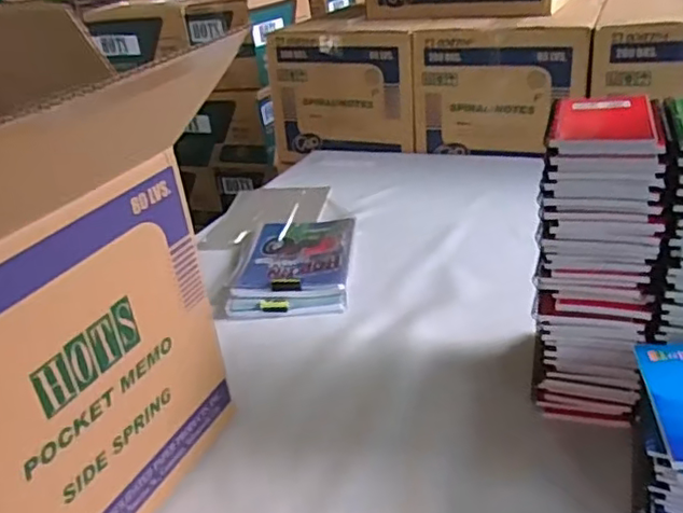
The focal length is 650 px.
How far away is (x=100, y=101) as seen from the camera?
43.9 cm

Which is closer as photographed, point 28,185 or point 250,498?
point 28,185

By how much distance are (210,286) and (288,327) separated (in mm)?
176

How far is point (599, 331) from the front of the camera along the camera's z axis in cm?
59.5

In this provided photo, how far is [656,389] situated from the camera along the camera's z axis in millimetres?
495

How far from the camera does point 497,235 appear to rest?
101.0 centimetres

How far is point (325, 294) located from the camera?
2.908 ft

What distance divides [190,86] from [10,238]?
6.84 inches

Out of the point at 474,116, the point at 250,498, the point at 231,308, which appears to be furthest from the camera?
the point at 474,116

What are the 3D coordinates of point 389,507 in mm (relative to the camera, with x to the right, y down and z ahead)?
(42, 218, 566)

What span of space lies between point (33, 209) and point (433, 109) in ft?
3.520

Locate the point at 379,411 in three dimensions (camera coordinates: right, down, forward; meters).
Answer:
(0.040, 0.161, 0.678)

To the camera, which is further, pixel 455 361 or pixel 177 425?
pixel 455 361

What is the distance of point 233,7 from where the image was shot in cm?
238.5

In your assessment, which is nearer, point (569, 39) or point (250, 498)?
point (250, 498)

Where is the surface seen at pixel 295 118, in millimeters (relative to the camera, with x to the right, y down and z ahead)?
(-107, -325, 1525)

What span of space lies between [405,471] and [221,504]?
0.169 m

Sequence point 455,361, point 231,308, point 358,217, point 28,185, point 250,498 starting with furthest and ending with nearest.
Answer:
point 358,217 > point 231,308 > point 455,361 > point 250,498 > point 28,185

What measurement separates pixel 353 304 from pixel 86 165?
1.581 ft

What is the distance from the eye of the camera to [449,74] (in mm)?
1331

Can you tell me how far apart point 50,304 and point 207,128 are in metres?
2.308

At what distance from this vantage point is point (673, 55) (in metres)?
1.160

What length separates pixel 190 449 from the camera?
62.6cm
